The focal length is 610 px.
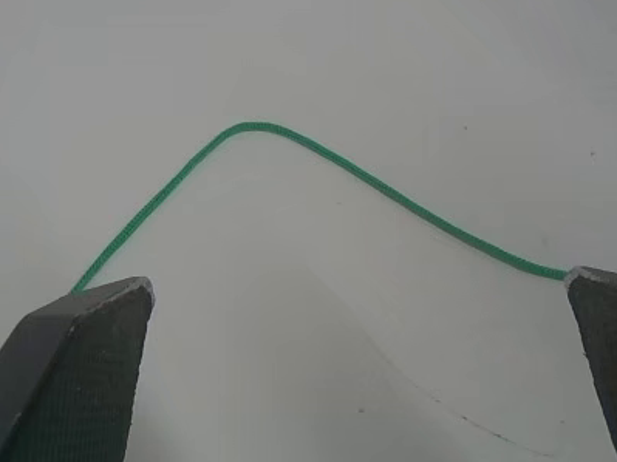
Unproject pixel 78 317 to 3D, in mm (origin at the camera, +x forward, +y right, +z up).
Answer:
(73, -28, -10)

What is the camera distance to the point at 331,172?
0.199m

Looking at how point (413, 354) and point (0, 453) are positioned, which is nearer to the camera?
point (0, 453)

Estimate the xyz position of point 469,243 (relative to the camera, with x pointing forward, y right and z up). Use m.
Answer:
(0.183, 0.048, -0.004)

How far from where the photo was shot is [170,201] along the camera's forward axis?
0.616 feet

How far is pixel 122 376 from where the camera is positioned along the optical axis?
89mm

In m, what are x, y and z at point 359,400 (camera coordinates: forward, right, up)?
(0.152, 0.013, -0.043)

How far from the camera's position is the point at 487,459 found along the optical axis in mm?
144

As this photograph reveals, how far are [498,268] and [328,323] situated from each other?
5.4cm

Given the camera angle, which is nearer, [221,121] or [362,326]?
[362,326]

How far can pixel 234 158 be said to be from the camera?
0.201m

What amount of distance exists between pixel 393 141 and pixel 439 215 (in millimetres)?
31

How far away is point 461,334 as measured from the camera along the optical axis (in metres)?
0.164

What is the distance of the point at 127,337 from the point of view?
91 mm

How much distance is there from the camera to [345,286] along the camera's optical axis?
17.3cm

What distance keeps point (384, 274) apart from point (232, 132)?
71 millimetres

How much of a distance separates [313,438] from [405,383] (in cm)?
2.8

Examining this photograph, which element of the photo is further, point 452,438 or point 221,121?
point 221,121

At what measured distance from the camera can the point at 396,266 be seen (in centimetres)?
17.8

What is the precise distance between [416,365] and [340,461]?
3.2cm

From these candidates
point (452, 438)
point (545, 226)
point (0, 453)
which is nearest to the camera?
point (0, 453)

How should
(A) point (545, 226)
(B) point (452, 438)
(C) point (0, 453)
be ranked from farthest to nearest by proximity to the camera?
(A) point (545, 226) > (B) point (452, 438) > (C) point (0, 453)

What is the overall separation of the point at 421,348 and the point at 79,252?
0.322 ft
